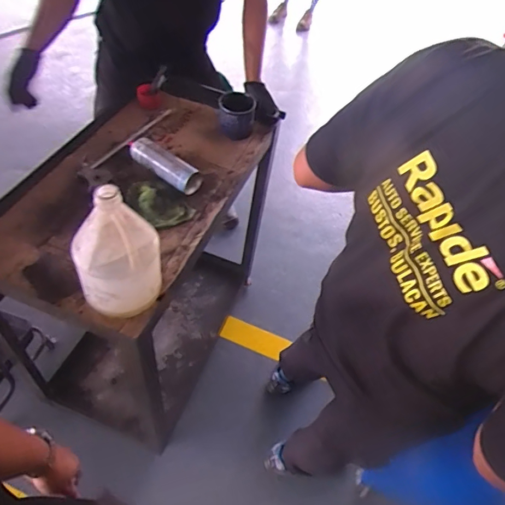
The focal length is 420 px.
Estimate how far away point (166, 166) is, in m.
1.082
